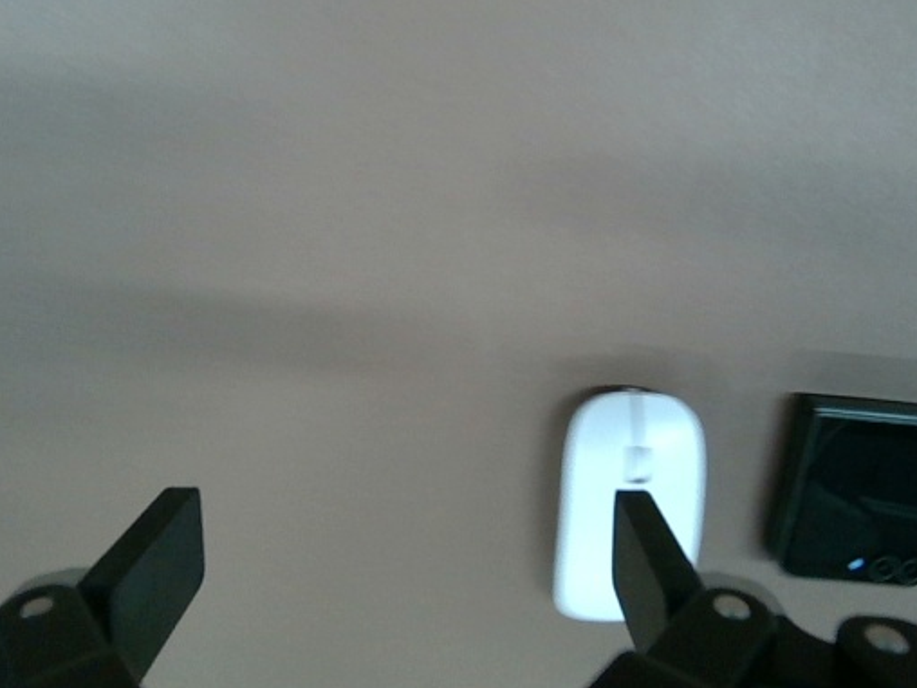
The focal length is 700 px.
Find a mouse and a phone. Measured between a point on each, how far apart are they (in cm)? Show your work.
Mouse: at (594, 484), depth ~ 29.0 cm
Phone: at (870, 490), depth ~ 29.9 cm
Offset across the image ~ 12.2 cm
Depth offset = 29.9 - 29.0 = 0.9 cm
Distance = sqrt(offset across the image**2 + depth offset**2) = sqrt(12.2**2 + 0.9**2) = 12.2 cm
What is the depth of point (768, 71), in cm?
27.4
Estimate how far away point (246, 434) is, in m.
0.30
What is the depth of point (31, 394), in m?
0.29
